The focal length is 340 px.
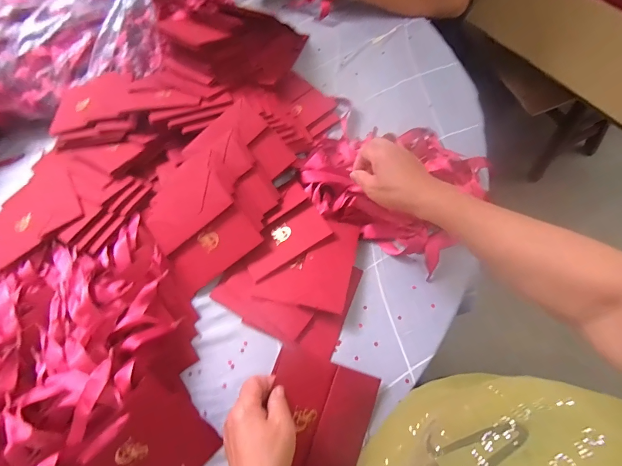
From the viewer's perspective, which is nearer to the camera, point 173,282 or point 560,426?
point 560,426

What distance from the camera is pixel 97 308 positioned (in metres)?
0.473

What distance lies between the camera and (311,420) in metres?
0.404

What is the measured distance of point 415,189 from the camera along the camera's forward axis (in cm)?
38.6

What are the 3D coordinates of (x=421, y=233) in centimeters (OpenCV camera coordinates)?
(16.3, 0.0, 50.5)

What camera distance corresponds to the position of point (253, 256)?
53.1 centimetres

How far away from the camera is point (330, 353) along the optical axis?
47.2cm

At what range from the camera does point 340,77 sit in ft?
2.338

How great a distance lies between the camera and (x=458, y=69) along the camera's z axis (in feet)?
2.205

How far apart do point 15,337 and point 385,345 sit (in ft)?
1.649

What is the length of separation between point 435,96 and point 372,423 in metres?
0.574

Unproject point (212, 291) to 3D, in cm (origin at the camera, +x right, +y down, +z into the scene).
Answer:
(-15.5, 9.2, 53.9)

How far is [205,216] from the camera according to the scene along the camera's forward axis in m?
0.529

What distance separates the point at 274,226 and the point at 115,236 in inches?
9.86

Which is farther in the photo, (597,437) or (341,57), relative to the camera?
(341,57)

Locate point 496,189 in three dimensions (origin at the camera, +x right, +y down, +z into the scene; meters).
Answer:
(1.068, -0.251, 1.974)

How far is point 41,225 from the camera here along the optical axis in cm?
55.1

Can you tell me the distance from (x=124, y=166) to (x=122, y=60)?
287 mm

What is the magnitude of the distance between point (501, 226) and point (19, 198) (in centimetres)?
79.9

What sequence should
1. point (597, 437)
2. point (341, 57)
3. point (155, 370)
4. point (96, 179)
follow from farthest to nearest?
point (341, 57), point (96, 179), point (155, 370), point (597, 437)

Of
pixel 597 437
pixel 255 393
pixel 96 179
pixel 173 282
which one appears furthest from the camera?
pixel 96 179

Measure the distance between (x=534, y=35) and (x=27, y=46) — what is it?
3.899 feet
